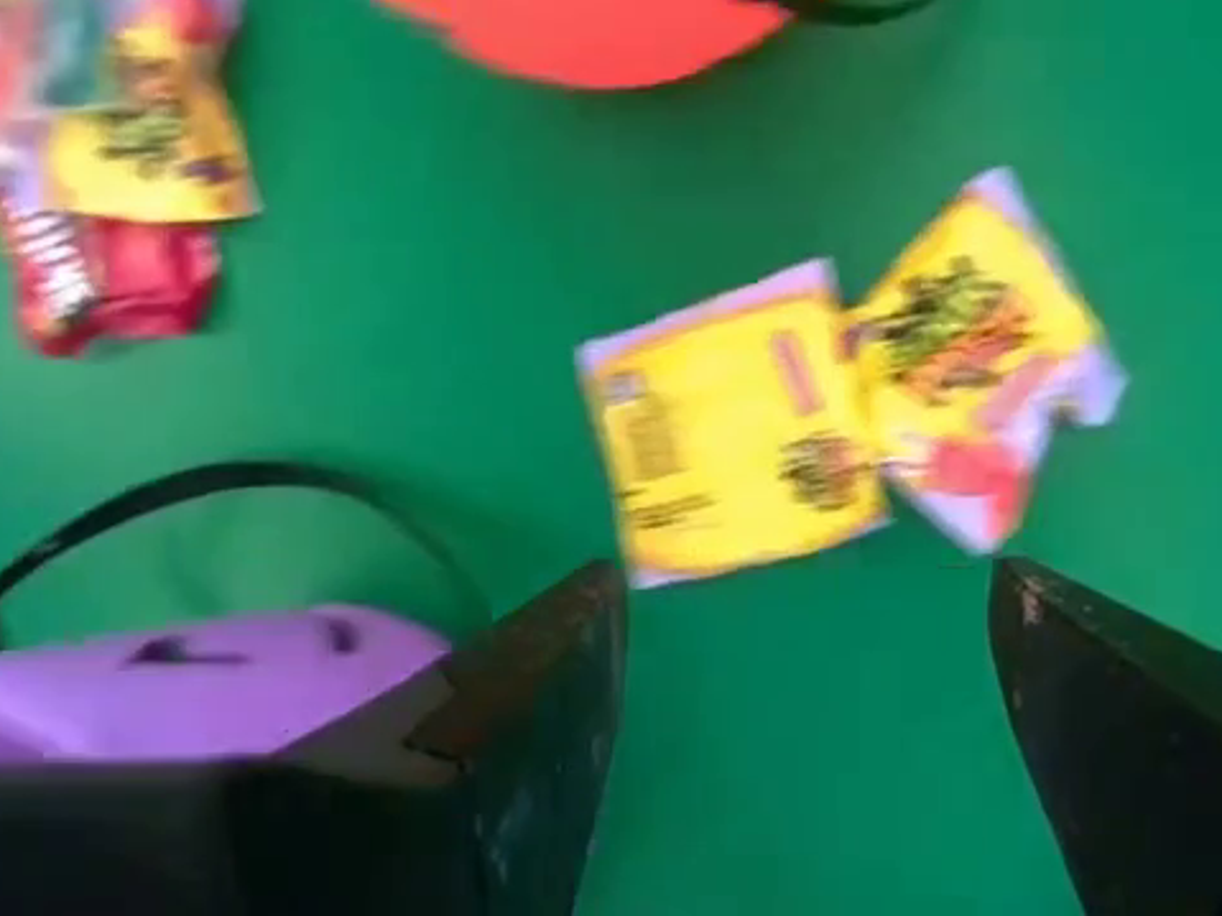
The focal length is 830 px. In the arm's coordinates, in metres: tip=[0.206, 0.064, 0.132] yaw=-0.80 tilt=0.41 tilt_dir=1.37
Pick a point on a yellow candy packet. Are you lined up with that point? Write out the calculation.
Yellow candy packet: at (723, 394)
Spot straight below the gripper: (876, 511)
Error right in the image ≈ -0.044 m
Error up in the image ≈ 0.033 m
Image right, in the arm's axes = (cos(yaw), sin(yaw)) = (cos(-0.80), sin(-0.80)) = (0.697, -0.717)
Image up, in the arm's axes = (-sin(yaw), cos(yaw)) = (0.717, 0.697)
Move = error right × image right + error up × image up = -0.044 × (0.697, -0.717) + 0.033 × (0.717, 0.697) = (-0.007, 0.055) m
Goal = tip + move = (0.206, 0.064) + (-0.007, 0.055) = (0.199, 0.119) m
Length of the move = √((-0.007)² + 0.055²) = 0.055 m
Lined up (within 0.02 m)? 0.055 ≥ 0.02, so no
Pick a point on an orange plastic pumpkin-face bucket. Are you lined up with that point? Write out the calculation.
Orange plastic pumpkin-face bucket: at (593, 44)
Spot straight below the gripper: (876, 511)
Error right in the image ≈ -0.077 m
Error up in the image ≈ 0.128 m
Image right, in the arm's axes = (cos(yaw), sin(yaw)) = (cos(-0.80), sin(-0.80)) = (0.697, -0.717)
Image up, in the arm's axes = (-sin(yaw), cos(yaw)) = (0.717, 0.697)
Move = error right × image right + error up × image up = -0.077 × (0.697, -0.717) + 0.128 × (0.717, 0.697) = (0.038, 0.144) m
Goal = tip + move = (0.206, 0.064) + (0.038, 0.144) = (0.244, 0.208) m
Length of the move = √(0.038² + 0.144²) = 0.149 m
Lined up (within 0.02 m)? 0.149 ≥ 0.02, so no
